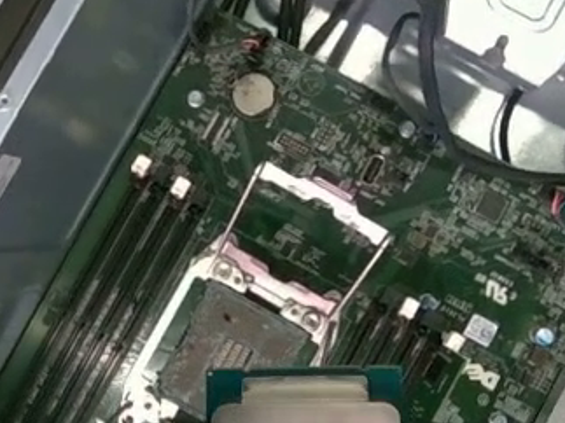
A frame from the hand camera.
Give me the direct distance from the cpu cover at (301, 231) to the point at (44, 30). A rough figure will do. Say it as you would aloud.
seventeen centimetres

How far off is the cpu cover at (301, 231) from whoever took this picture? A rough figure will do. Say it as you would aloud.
thirty-three centimetres

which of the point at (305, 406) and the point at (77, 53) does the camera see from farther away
the point at (77, 53)

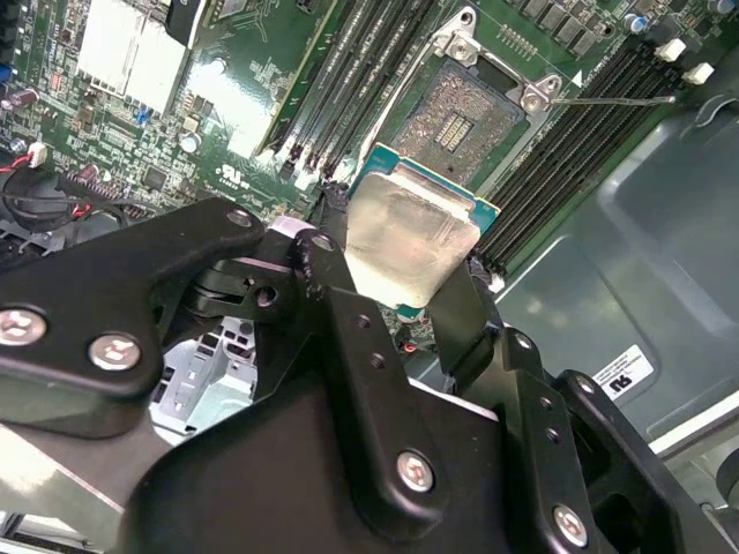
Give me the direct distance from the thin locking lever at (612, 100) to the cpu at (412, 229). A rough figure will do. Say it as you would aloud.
sixteen centimetres

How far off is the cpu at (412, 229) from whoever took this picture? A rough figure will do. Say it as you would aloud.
fourteen centimetres

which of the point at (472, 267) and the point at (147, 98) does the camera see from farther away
the point at (147, 98)

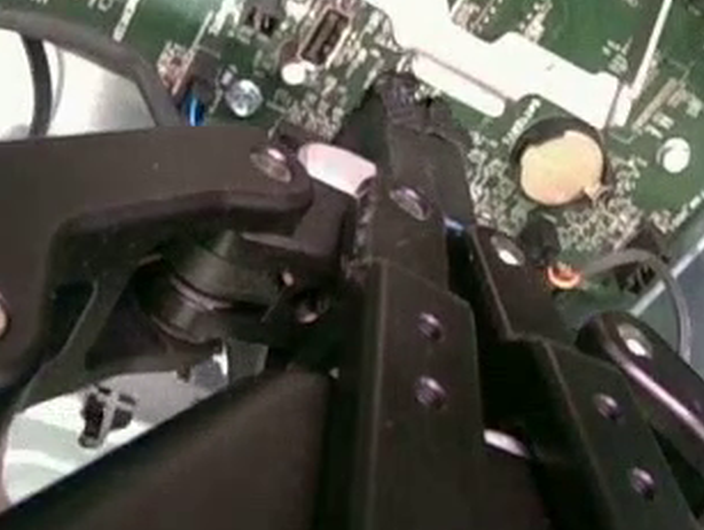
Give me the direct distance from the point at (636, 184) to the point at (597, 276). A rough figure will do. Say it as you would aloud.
three centimetres

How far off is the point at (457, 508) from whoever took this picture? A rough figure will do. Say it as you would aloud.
seven centimetres

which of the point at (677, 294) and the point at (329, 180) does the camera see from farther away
the point at (677, 294)

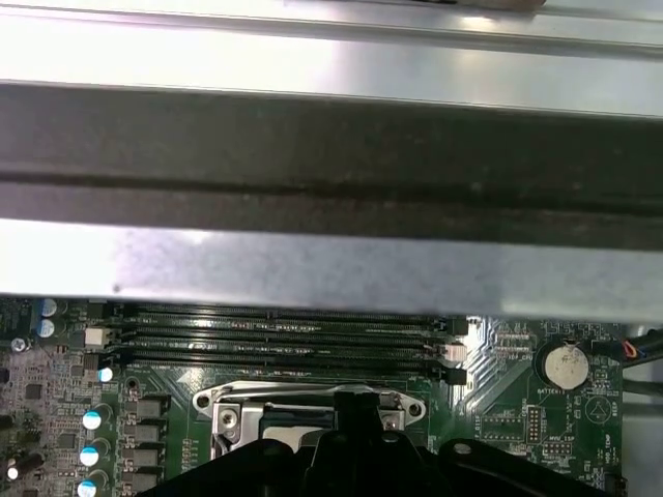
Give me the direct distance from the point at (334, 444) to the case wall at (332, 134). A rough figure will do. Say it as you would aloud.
nine centimetres

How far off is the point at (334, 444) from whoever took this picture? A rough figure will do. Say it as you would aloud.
eleven centimetres

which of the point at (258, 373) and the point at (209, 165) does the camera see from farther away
the point at (258, 373)

